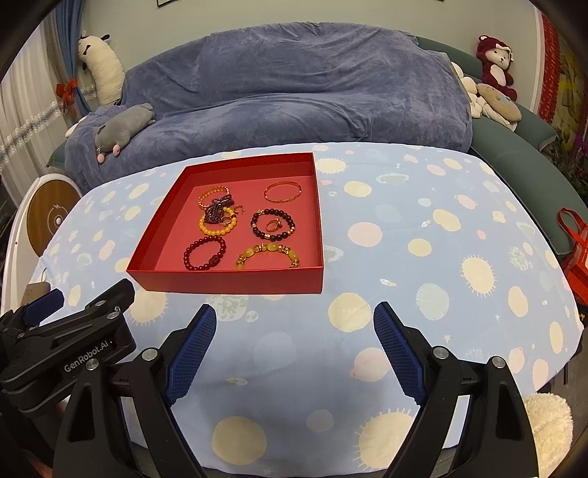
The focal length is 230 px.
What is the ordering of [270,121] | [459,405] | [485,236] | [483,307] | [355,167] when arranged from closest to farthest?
[459,405]
[483,307]
[485,236]
[355,167]
[270,121]

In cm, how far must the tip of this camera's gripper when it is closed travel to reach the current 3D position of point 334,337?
10.8

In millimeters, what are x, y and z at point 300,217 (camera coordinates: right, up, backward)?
(8, 43, -329)

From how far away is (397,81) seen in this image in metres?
0.897

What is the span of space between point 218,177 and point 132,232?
198 mm

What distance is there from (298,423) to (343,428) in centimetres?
4.0

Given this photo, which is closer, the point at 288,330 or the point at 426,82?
the point at 288,330

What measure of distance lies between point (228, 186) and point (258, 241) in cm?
15.9

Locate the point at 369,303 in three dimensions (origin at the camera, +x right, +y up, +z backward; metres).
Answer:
(0.082, -0.061, -0.235)

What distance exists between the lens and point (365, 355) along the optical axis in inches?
7.77

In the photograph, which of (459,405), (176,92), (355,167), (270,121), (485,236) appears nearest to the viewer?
(459,405)

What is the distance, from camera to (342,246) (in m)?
0.289

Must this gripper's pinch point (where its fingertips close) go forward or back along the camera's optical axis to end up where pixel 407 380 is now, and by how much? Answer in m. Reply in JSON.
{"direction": "back", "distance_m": 0.059}

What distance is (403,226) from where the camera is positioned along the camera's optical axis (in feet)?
1.000

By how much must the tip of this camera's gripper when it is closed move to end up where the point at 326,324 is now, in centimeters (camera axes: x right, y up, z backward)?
(3.1, -4.3, -9.5)

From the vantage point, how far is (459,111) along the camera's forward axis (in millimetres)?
810

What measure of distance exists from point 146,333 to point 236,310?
0.124 meters

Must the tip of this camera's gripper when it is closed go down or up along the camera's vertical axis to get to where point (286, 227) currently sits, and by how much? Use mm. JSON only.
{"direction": "up", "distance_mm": 64}

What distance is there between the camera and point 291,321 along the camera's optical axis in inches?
9.03

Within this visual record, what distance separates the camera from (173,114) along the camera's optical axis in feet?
3.623

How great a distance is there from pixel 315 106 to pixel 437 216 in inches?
30.69

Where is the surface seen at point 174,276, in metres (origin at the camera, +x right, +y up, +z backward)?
(-0.135, -0.032, -0.228)

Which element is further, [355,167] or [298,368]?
[355,167]

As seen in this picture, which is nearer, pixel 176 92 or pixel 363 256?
pixel 363 256

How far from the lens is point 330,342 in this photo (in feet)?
0.691

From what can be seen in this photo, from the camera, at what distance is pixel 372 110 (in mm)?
821

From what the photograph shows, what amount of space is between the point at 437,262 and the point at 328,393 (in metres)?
0.212
